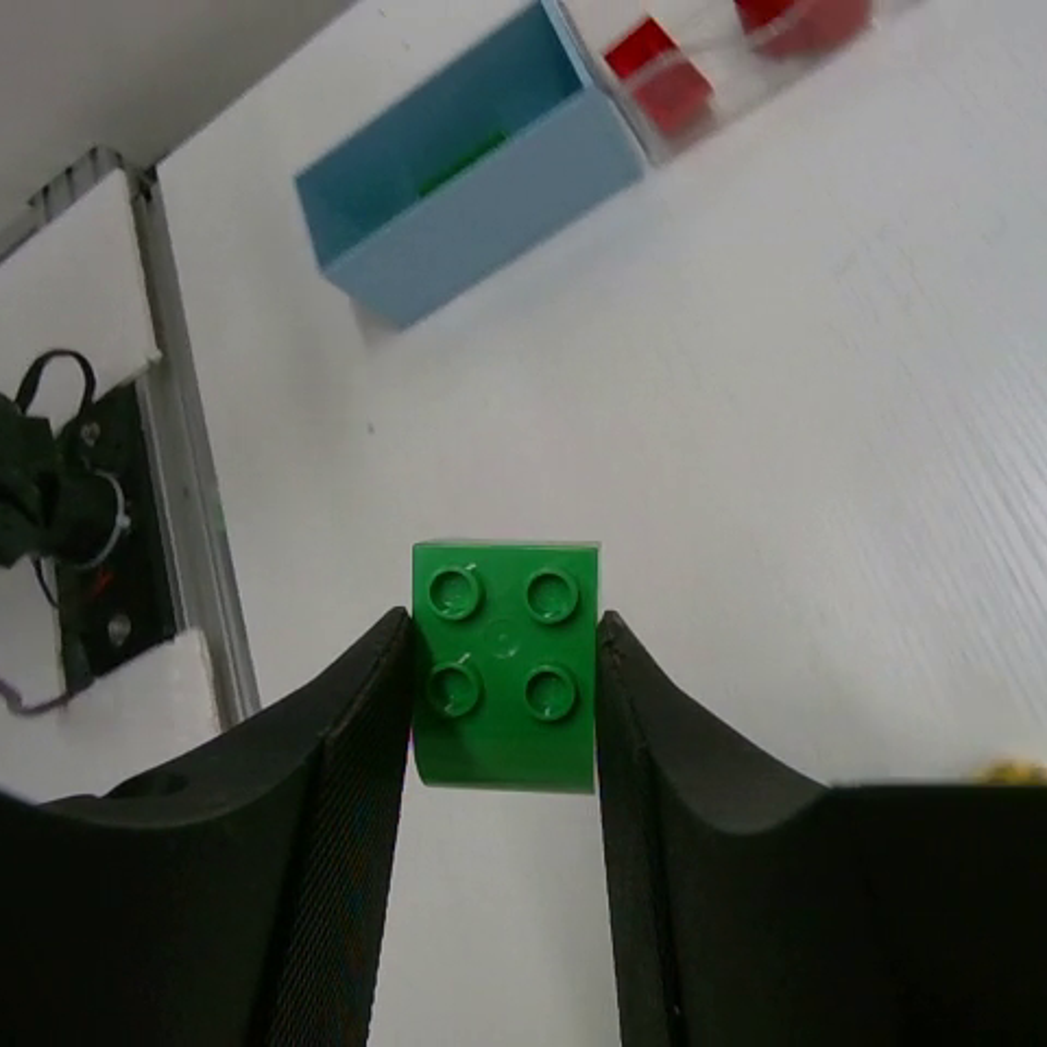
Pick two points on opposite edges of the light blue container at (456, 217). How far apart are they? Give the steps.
Real size ~ 17.0 cm
Opposite edges: (319, 262), (596, 84)
Apparent size = sqrt((596 - 319)**2 + (262 - 84)**2) = 329 px
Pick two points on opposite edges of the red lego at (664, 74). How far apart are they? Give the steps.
Real size ~ 3.0 cm
Opposite edges: (636, 99), (684, 58)
Apparent size = sqrt((684 - 636)**2 + (99 - 58)**2) = 63 px
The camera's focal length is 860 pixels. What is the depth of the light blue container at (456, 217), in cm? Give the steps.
Depth = focal length * real size / apparent size = 860 * 17.0 / 329 = 44.4 cm
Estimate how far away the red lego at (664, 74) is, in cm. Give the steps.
Depth = focal length * real size / apparent size = 860 * 3.0 / 63 = 41.0 cm
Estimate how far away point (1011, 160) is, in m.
0.371
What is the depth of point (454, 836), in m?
0.420
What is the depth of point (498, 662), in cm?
14.1
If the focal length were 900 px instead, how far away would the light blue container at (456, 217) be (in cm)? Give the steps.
Depth = focal length * real size / apparent size = 900 * 17.0 / 329 = 46.5 cm
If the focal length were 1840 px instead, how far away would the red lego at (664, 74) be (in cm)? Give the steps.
Depth = focal length * real size / apparent size = 1840 * 3.0 / 63 = 87.6 cm
